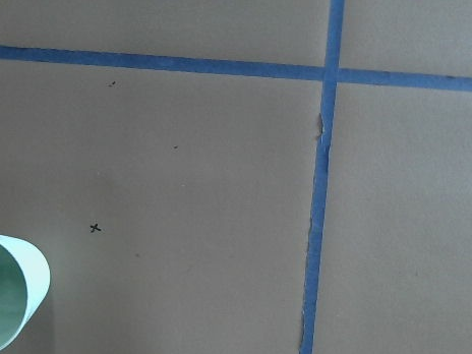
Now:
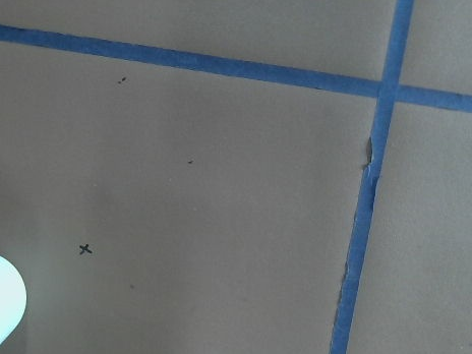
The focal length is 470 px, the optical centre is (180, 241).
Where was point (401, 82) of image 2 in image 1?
[340, 66]
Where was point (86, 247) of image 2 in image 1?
[96, 226]
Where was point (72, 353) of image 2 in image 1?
[93, 316]
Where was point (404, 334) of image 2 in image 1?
[363, 271]
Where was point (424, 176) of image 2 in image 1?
[366, 141]
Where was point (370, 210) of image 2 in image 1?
[326, 172]
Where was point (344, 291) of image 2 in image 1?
[311, 241]
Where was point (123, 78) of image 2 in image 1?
[113, 82]
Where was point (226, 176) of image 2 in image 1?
[206, 156]
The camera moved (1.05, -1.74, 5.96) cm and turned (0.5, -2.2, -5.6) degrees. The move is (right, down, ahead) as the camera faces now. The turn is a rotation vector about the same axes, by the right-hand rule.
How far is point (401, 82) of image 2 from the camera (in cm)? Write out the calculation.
In image 1: (340, 66)
Lens distortion: small
With the camera's turn undone = (340, 66) rotated by (-0.5, 2.2, 5.6) degrees = (376, 86)
Parallax in x = 376 − 401 = -25 px
Pixels from centre = 376 − 180 = 196 px
Depth = (focal length × move right − pixels from centre × move ahead) / parallax = (470 × 1.05 − 196 × 5.96) / (-25) = (493.5 − 1168.16) / (-25) = -674.66 / (-25) = 27.0 cm
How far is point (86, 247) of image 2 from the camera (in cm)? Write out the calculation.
In image 1: (96, 226)
Lens distortion: small
With the camera's turn undone = (96, 226) rotated by (-0.5, 2.2, 5.6) degrees = (116, 223)
Parallax in x = 116 − 86 = 30 px
Pixels from centre = 116 − 180 = -64 px
Depth = (focal length × move right − pixels from centre × move ahead) / parallax = (470 × 1.05 − (-64) × 5.96) / 30 = (493.5 − (-381.44)) / 30 = 874.94 / 30 = 29.2 cm
